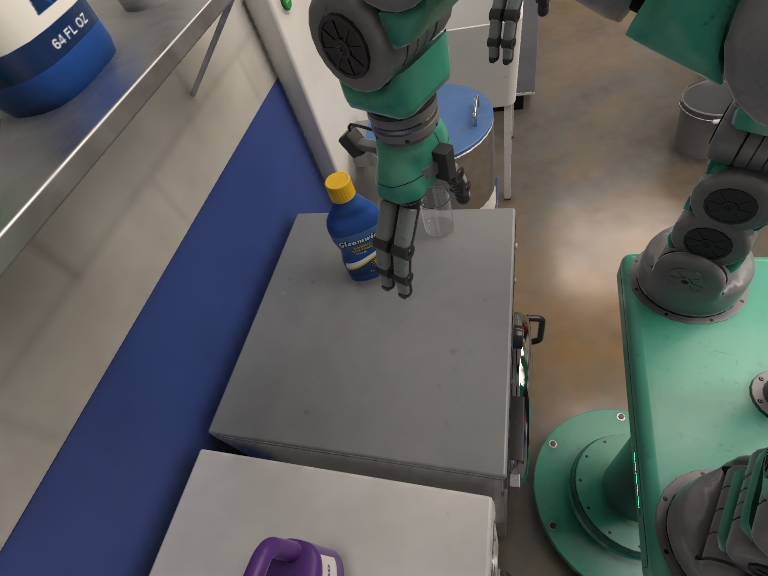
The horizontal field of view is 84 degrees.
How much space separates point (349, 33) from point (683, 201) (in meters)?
2.16

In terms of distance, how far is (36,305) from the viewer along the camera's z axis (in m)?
0.57

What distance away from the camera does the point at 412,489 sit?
27.68 inches

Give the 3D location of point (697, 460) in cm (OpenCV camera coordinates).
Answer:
(45.7, 25.1, 62.5)

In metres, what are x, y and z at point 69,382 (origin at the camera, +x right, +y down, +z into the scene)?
(-0.451, 0.135, 0.615)

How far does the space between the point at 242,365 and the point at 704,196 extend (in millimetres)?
867

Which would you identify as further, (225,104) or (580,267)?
(580,267)

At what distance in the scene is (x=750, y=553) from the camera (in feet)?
1.35

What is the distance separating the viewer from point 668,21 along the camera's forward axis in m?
0.17

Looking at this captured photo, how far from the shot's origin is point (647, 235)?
6.143ft

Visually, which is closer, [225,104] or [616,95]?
[225,104]

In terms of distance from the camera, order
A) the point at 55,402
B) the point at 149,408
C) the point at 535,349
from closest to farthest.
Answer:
1. the point at 55,402
2. the point at 149,408
3. the point at 535,349

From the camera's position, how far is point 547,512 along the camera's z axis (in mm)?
1327

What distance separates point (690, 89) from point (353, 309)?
2059mm

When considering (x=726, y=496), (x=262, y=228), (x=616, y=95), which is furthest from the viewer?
(x=616, y=95)

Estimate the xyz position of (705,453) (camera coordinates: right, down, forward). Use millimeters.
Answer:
(471, 242, 628)

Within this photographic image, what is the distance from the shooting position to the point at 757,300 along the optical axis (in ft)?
2.42

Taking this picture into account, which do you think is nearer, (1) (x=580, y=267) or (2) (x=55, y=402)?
(2) (x=55, y=402)

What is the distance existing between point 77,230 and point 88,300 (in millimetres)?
103

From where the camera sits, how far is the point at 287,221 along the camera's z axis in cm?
118.1

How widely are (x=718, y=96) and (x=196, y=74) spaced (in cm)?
230.2

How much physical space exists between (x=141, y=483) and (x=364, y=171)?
1173 mm

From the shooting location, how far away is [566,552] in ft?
4.13
